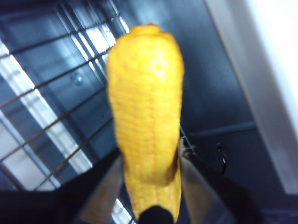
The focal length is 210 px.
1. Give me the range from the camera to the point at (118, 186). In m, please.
around 0.084 m
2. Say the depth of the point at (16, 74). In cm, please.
around 19.3 cm
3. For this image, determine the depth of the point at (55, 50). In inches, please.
around 8.8 in
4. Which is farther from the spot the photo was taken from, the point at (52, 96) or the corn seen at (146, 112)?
the point at (52, 96)
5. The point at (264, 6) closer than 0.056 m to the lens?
no
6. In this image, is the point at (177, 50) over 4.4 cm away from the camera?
yes
